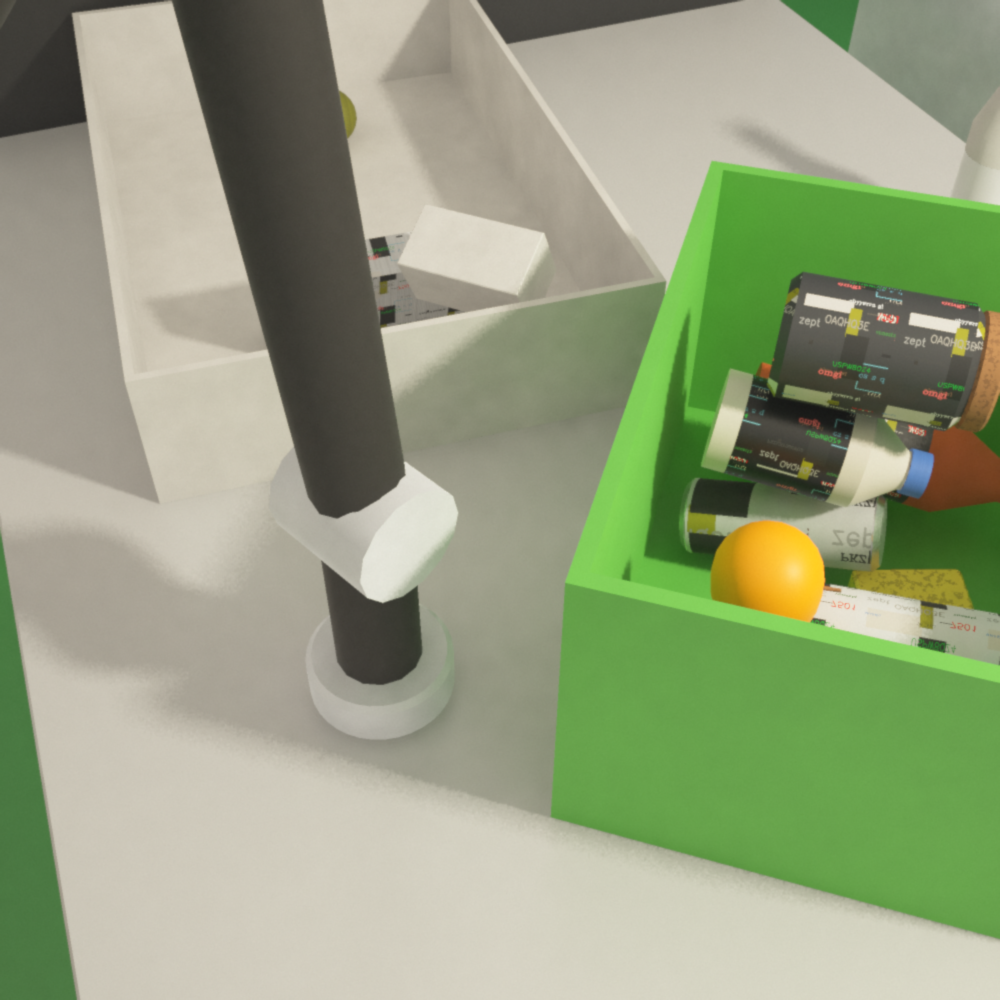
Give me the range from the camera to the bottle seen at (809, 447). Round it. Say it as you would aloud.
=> Thirty inches
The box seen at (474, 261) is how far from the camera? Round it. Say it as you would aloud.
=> Thirty-six inches
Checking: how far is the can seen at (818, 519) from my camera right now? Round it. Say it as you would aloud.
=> Thirty-two inches
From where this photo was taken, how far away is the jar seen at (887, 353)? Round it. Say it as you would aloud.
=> Twenty-eight inches
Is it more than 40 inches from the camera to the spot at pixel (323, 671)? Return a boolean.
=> False
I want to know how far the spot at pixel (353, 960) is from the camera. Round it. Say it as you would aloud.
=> Twenty-seven inches
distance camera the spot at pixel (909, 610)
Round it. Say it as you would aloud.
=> Twenty-eight inches
